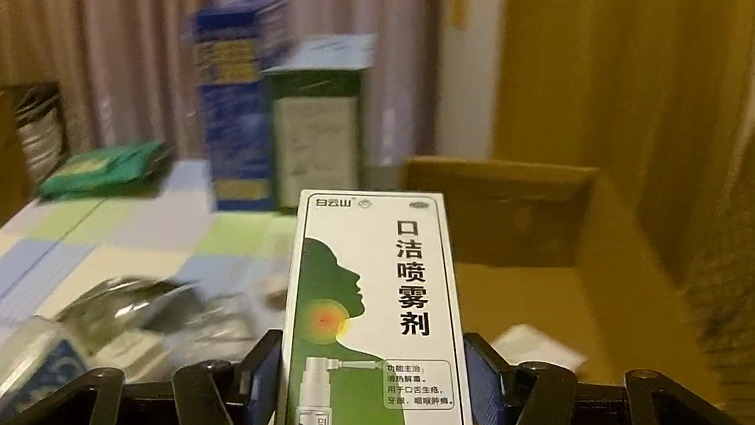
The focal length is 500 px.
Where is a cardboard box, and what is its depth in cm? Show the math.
Position in the image: (316, 87)
Endpoints: (272, 122), (363, 122)
Apparent size = 363 - 272 = 91 px
True size: about 11.3 cm
Depth = focal length * true size / apparent size = 500 * 11.3 / 91 = 62.1 cm
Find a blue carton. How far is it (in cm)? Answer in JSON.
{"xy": [246, 33], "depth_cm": 55.7}
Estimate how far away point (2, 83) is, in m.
1.580
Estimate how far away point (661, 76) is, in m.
0.717
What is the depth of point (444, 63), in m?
1.416
